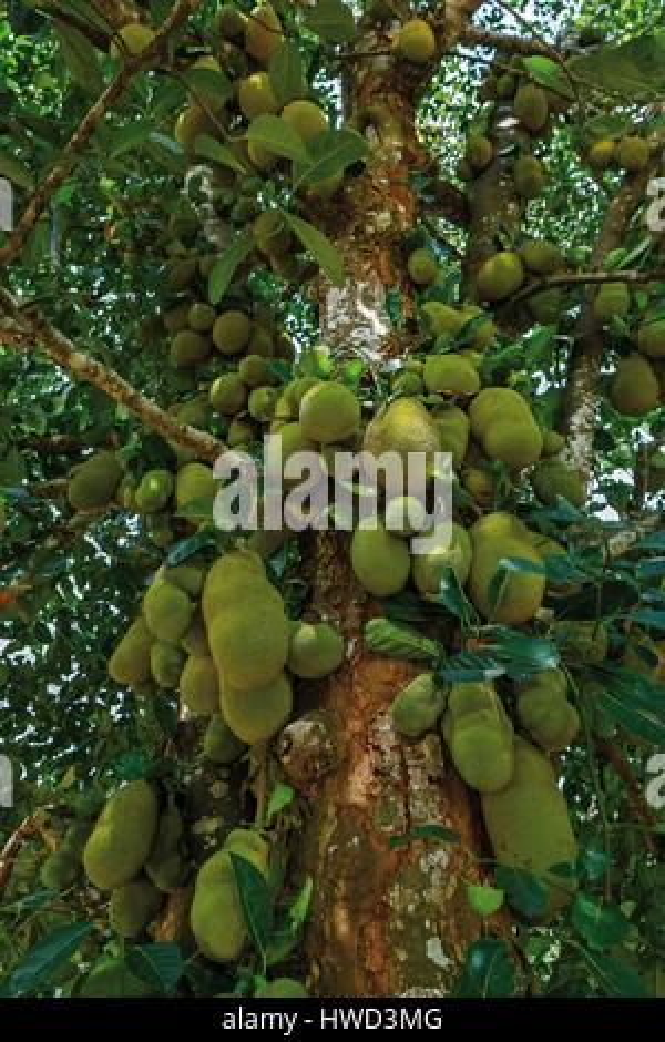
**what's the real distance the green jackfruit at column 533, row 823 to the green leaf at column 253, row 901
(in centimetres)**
Approximately 63 cm.

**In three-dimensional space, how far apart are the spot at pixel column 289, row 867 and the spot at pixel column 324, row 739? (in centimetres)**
roughly 28 cm

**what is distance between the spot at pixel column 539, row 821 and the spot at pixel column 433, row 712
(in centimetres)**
My estimate is 32 cm.

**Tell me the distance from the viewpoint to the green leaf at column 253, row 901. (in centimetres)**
Estimated at 294 cm.

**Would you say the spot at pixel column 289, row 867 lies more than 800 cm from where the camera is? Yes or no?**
no

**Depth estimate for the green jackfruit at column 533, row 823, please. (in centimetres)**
That's 318 cm.

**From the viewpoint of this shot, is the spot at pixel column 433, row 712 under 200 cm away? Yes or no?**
no

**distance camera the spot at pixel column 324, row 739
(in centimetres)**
Looks like 333 cm.

